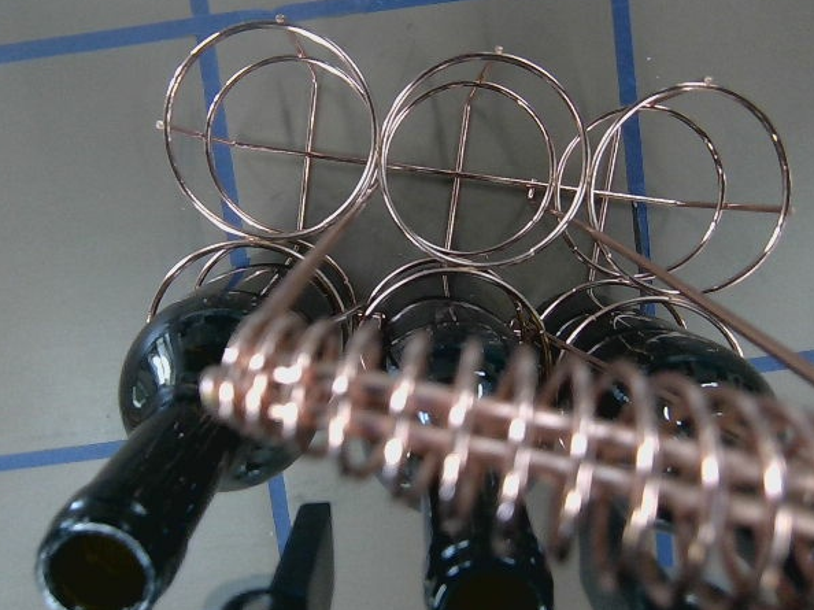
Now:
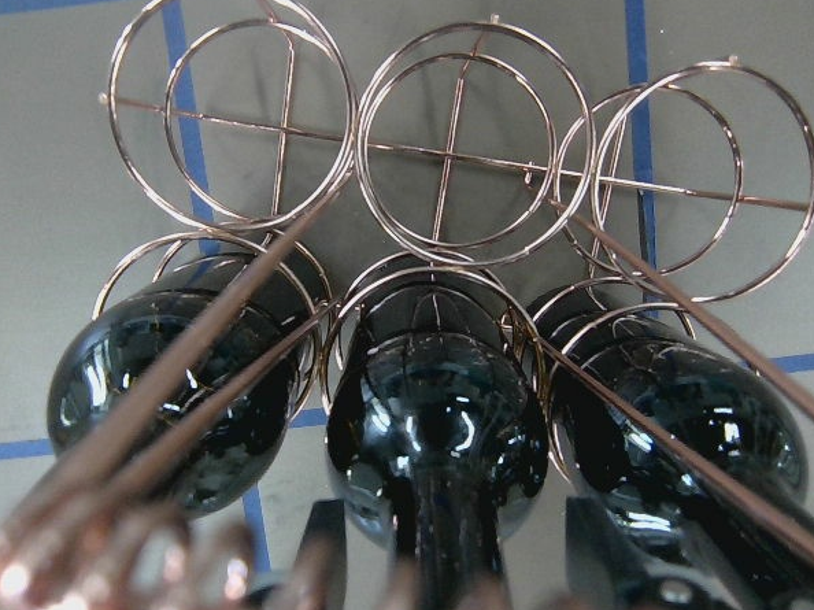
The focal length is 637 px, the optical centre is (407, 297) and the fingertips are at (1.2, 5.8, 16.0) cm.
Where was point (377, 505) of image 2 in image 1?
[408, 465]
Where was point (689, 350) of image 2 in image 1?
[680, 335]
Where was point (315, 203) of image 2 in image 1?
[345, 213]
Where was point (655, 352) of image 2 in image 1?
[649, 337]
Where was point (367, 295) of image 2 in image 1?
[391, 295]
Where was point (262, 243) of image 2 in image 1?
[295, 251]
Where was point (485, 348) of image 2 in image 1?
[499, 333]
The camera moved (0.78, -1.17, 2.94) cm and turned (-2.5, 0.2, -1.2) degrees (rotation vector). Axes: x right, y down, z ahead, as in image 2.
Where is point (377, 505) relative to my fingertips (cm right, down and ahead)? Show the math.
Match in image 1: (408, 465)
Lens distortion: small
Without the rotation = (408, 465) rotated by (2.5, -0.2, 1.2) degrees = (403, 436)
Parallax in y = 436 - 505 = -69 px
Pixels from centre = 436 - 297 = 139 px
Depth = (focal length * move down - pixels from centre * move ahead) / parallax = (637 * (-1.17) - 139 * 2.94) / (-69) = (-745.29 - 408.66) / (-69) = -1153.95 / (-69) = 16.7 cm
Right of the camera = (x - centre x) * depth / focal length = (377 - 407) * 16.7 / 637 = -0.8 cm
Down from the camera = (y - centre y) * depth / focal length = (505 - 297) * 16.7 / 637 = 5.5 cm
From the fingertips = (right, down, depth) - fingertips = (-0.8, 5.5, 16.7) - (1.2, 5.8, 16.0) = (-2.0, -0.3, 0.7) cm
Would closing now pinch that exact spot? maybe
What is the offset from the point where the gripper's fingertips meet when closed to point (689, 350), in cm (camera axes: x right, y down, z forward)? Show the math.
Match in image 1: (680, 335)
Lens distortion: small
Without the rotation = (680, 335) rotated by (2.5, -0.2, 1.2) degrees = (676, 313)
Parallax in y = 313 - 350 = -37 px
Pixels from centre = 313 - 297 = 16 px
Depth = (focal length * move down - pixels from centre * move ahead) / parallax = (637 * (-1.17) - 16 * 2.94) / (-37) = (-745.29 - 47.04) / (-37) = -792.33 / (-37) = 21.4 cm
Right of the camera = (x - centre x) * depth / focal length = (689 - 407) * 21.4 / 637 = 9.5 cm
Down from the camera = (y - centre y) * depth / focal length = (350 - 297) * 21.4 / 637 = 1.8 cm
From the fingertips = (right, down, depth) - fingertips = (9.5, 1.8, 21.4) - (1.2, 5.8, 16.0) = (8.3, -4.0, 5.4) cm
Would closing now pinch that exact spot? no
